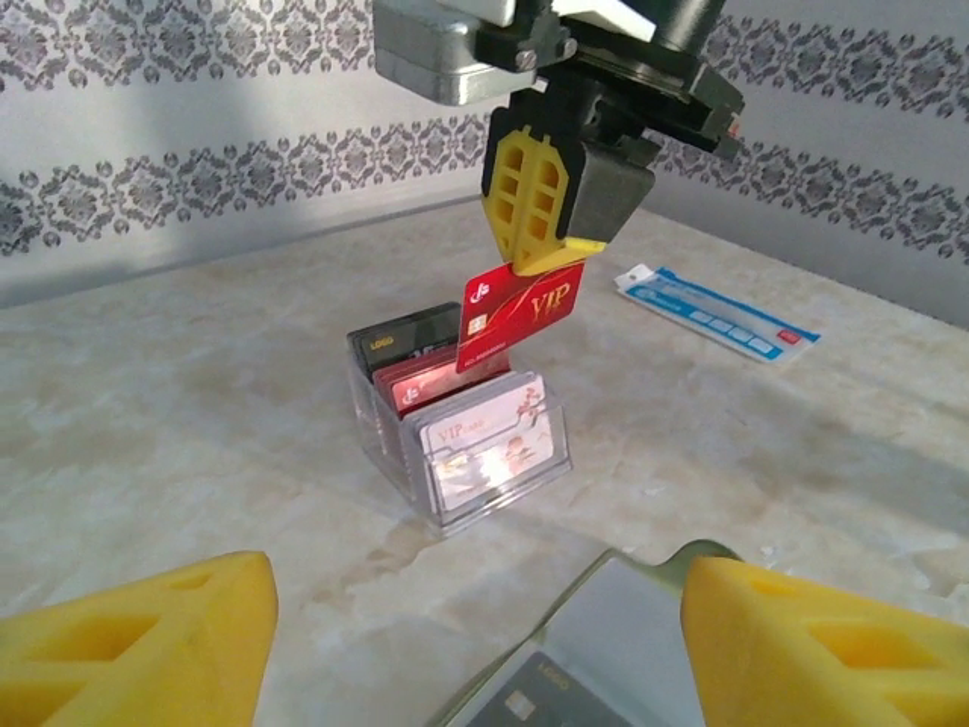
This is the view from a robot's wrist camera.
Which one's closer to my fingers, the dark grey credit card at (542, 695) or the card holder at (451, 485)? Reply in plain English.
Answer:
Pretty sure it's the dark grey credit card.
